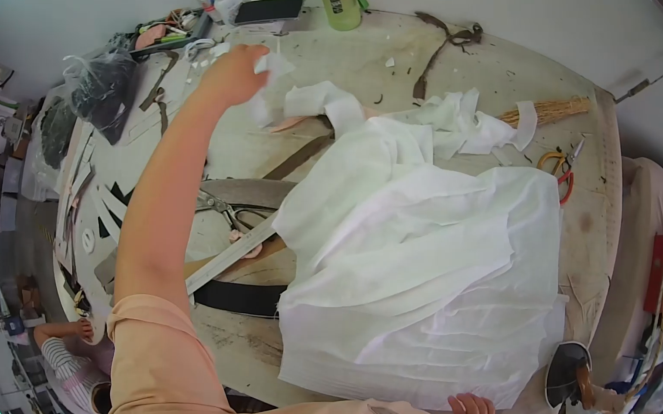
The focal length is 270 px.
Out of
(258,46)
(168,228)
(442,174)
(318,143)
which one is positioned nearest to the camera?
(168,228)

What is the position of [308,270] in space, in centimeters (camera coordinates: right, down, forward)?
(-3.8, 10.4, 42.3)

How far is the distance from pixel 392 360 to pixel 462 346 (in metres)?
0.135

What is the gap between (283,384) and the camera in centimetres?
45.8

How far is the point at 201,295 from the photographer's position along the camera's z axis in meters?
0.692

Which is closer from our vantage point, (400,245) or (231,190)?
(400,245)

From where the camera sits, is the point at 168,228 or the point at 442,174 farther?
the point at 442,174

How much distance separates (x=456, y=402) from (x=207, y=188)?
0.627m

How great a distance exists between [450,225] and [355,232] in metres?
0.156

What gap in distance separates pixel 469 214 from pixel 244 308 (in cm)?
62.4

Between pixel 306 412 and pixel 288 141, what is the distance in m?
0.435

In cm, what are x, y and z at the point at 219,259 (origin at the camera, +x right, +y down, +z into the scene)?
(-21.1, 10.1, 46.8)

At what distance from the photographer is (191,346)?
199mm

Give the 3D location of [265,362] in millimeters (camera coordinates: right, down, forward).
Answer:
(-133, 317, 465)

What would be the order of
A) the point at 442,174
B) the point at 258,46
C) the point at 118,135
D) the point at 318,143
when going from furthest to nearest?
the point at 118,135, the point at 318,143, the point at 442,174, the point at 258,46

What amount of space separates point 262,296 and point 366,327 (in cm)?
37.2

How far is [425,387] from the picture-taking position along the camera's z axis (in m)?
0.408

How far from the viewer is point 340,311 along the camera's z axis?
16.15 inches

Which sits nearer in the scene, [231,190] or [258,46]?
[258,46]

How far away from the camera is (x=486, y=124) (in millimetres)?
386

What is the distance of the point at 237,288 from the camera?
702 mm

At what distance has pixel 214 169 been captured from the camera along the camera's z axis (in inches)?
19.92

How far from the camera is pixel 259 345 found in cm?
47.1
